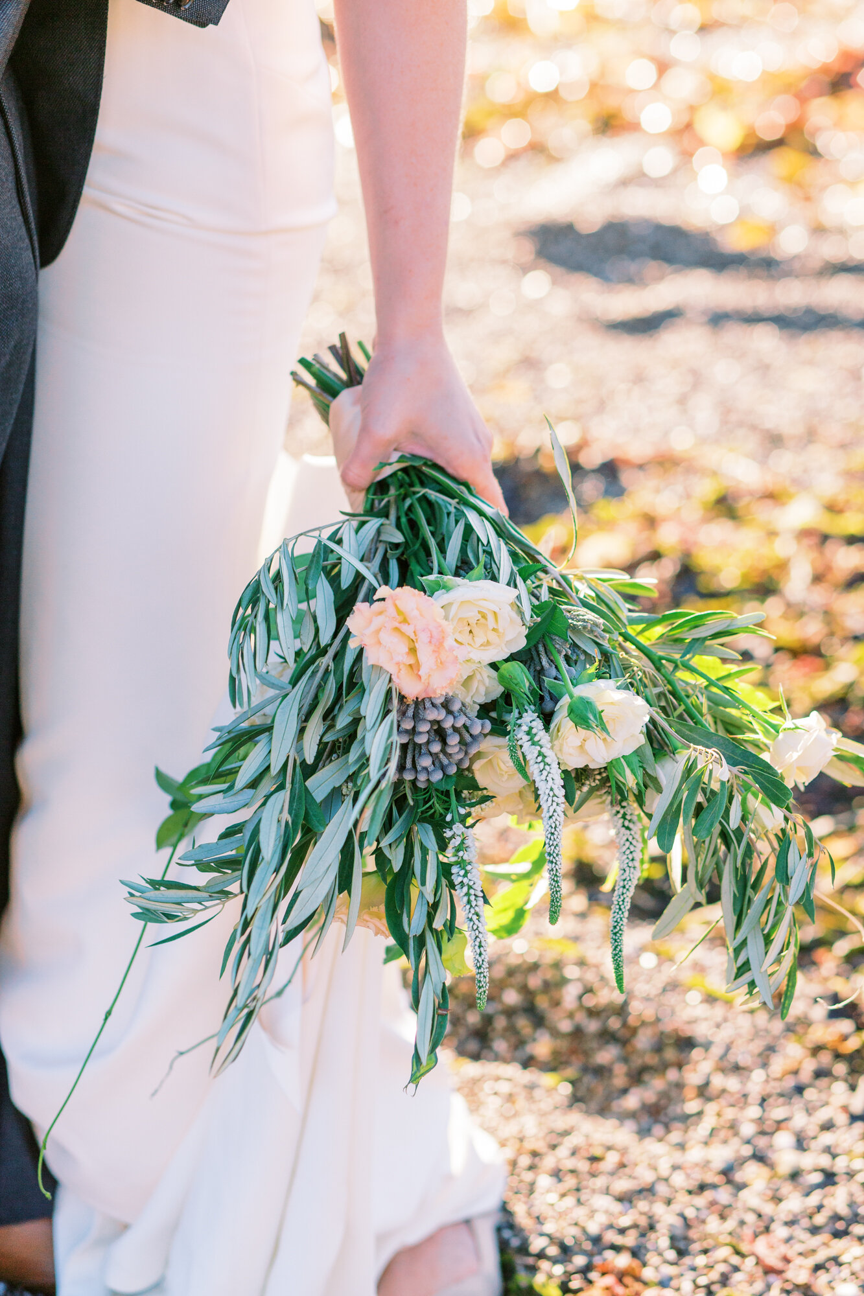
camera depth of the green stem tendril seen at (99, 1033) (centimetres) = 103.0
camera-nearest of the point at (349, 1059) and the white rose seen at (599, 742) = white rose seen at (599, 742)
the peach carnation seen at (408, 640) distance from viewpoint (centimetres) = 93.7
